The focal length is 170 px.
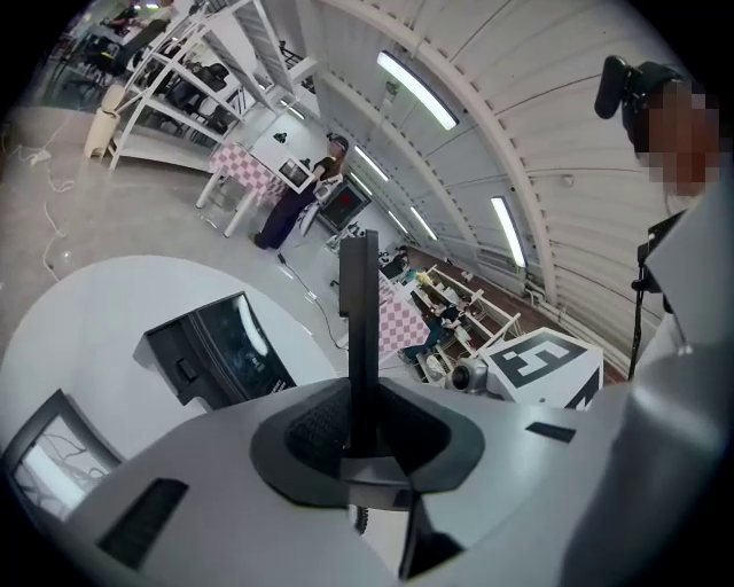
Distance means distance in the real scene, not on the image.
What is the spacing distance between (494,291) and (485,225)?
156.6 centimetres

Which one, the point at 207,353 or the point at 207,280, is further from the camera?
the point at 207,280

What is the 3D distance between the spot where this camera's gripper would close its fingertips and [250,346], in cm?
13.9

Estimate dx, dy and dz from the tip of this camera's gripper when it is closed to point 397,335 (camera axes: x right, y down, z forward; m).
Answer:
(0.340, 0.331, 1.509)

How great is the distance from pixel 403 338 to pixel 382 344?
21.0cm

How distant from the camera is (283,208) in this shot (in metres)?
1.700

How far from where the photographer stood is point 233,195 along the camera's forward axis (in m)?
2.155

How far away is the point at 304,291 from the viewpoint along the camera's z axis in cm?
201.0

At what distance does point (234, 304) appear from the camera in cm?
16.4

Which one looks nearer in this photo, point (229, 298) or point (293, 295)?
point (229, 298)

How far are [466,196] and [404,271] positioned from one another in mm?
1937

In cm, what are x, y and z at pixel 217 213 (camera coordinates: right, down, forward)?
(-163.8, -93.5, 152.7)

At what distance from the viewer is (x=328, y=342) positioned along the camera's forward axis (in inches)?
65.56

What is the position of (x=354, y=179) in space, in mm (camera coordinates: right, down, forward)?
(-173, -3291, 4351)

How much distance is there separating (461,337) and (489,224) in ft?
7.316

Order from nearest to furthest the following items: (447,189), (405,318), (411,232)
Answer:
(405,318) → (447,189) → (411,232)

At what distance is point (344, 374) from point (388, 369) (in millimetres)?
920

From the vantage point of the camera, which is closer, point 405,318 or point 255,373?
point 255,373

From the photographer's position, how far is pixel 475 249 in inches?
143.92

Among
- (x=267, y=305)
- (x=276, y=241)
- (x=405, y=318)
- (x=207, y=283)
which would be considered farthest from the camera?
(x=276, y=241)

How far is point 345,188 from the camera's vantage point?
4.465m

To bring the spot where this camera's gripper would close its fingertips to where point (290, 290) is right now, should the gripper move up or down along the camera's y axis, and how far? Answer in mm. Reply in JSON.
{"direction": "up", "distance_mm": 106}

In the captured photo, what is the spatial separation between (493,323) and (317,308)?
134.56 inches

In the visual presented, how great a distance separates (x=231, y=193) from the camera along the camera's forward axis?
214.3 cm

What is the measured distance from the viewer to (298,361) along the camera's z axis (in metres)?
0.316

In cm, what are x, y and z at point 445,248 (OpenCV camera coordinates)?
(254.7, -143.3, 481.9)

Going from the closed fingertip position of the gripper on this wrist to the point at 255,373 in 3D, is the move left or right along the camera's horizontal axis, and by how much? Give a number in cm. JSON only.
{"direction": "left", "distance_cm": 12.0}
